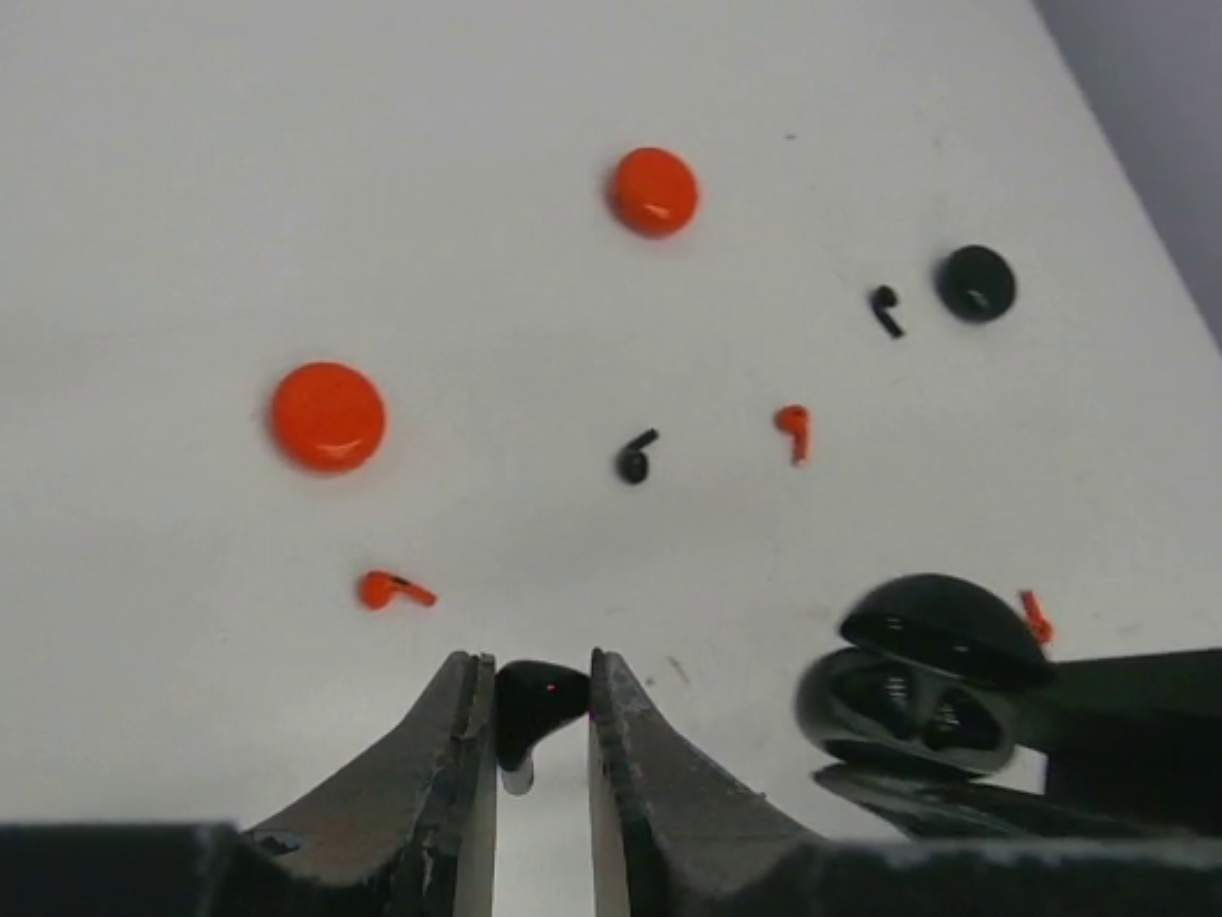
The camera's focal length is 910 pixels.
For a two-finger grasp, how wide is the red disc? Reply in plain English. 4.9 cm wide.
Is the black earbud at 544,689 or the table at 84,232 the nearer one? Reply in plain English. The black earbud, I think.
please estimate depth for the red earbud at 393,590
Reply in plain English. 38.3 cm or so.
